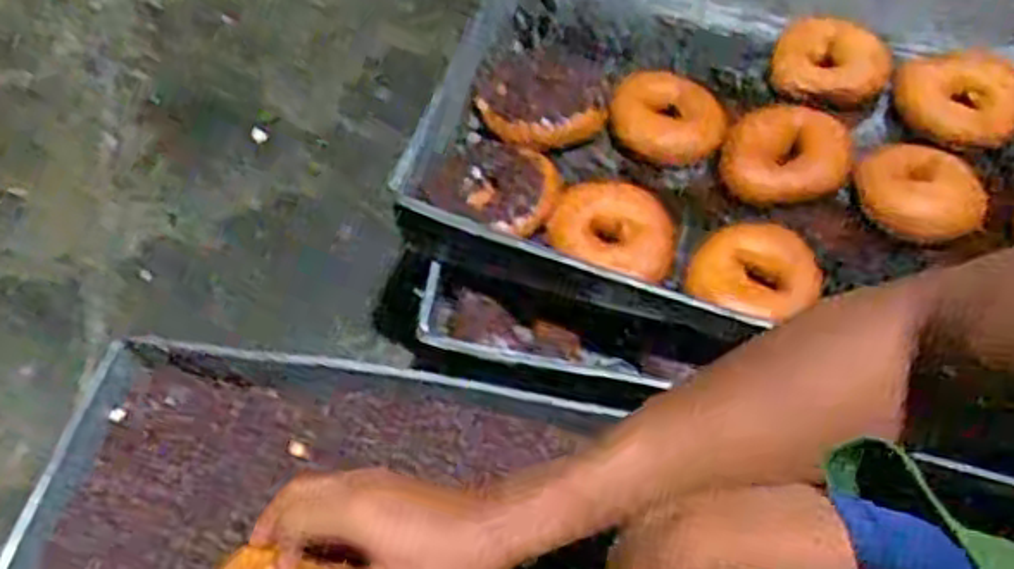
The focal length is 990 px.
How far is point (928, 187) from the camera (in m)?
0.741
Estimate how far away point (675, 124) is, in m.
0.800
